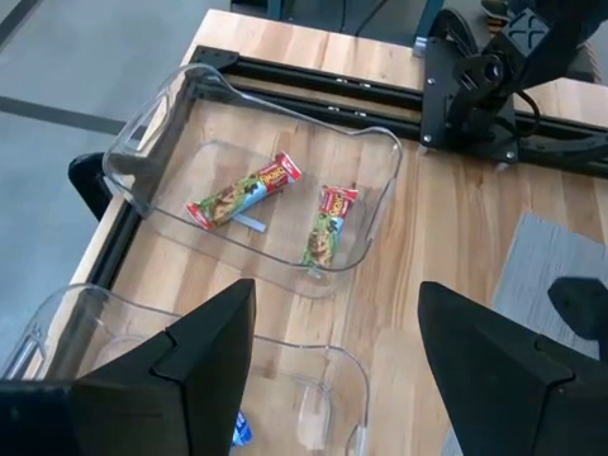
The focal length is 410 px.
Of the spot at pixel 367,400 and the spot at pixel 340,271, the one in front from the camera's view is the spot at pixel 367,400.
Of the spot at pixel 531,371 and the spot at pixel 18,294, the one in front from the camera's view is the spot at pixel 531,371.
Of the spot at pixel 554,298 and the spot at pixel 127,247, the one in front from the camera's view is the spot at pixel 554,298.
The spot at pixel 289,266 appears at a camera distance of 45 cm.
The direct distance between the spot at pixel 289,266 and the spot at pixel 18,294 works out to 123 cm.
The spot at pixel 340,271 lies at a distance from the spot at pixel 127,247 of about 23 cm.
